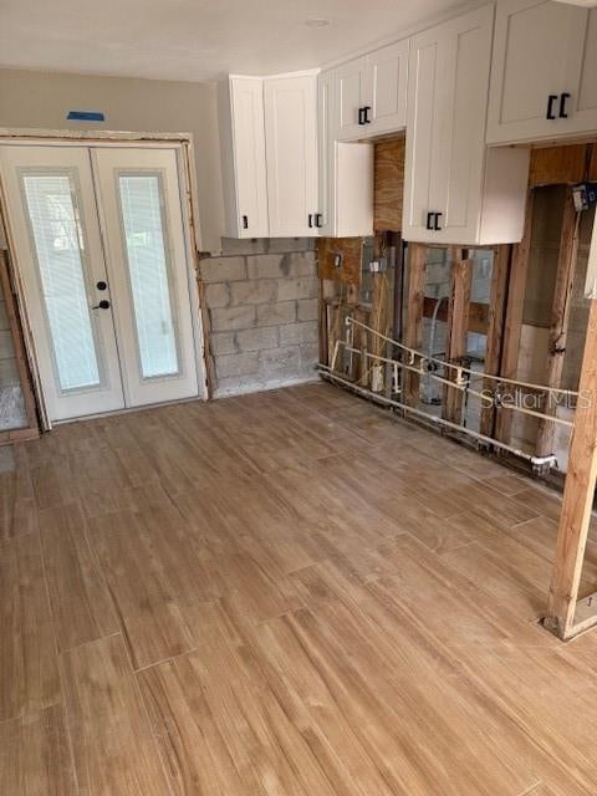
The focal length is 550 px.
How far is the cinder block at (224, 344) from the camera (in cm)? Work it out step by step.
Edges: (210, 343), (238, 343)
Real size ≈ 24.0 cm
Size in pixels = 238 − 210 = 28 px
Depth = focal length × real size ÷ size in pixels = 550 × 24.0 ÷ 28 = 471.4 cm
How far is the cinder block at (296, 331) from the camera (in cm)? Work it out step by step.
Edges: (280, 333), (318, 333)
Real size ≈ 35.8 cm
Size in pixels = 318 − 280 = 38 px
Depth = focal length × real size ÷ size in pixels = 550 × 35.8 ÷ 38 = 518.2 cm
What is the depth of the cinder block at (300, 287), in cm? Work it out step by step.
Edges: (277, 289), (318, 288)
Real size ≈ 37.2 cm
Size in pixels = √((318 − 277)² + (289 − 288)²) = 41 px
Depth = focal length × real size ÷ size in pixels = 550 × 37.2 ÷ 41 = 499.0 cm
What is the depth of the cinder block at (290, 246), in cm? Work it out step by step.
Edges: (268, 246), (314, 245)
Real size ≈ 40.1 cm
Size in pixels = √((314 − 268)² + (246 − 245)²) = 46 px
Depth = focal length × real size ÷ size in pixels = 550 × 40.1 ÷ 46 = 479.5 cm
